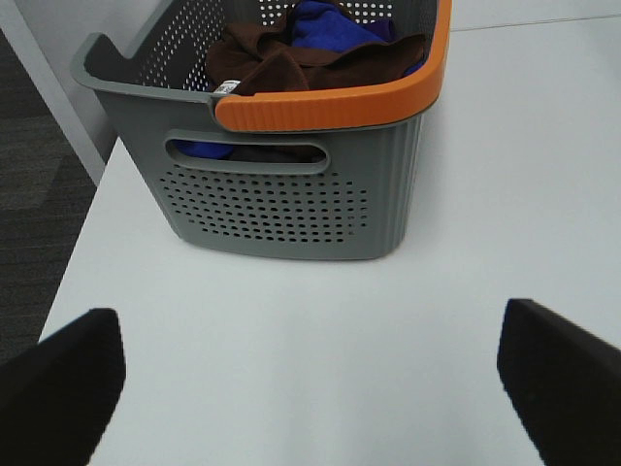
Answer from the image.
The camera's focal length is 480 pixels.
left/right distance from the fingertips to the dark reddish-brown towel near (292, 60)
10 mm left
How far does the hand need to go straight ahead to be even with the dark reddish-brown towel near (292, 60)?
390 mm
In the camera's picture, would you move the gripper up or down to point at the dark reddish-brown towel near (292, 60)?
up
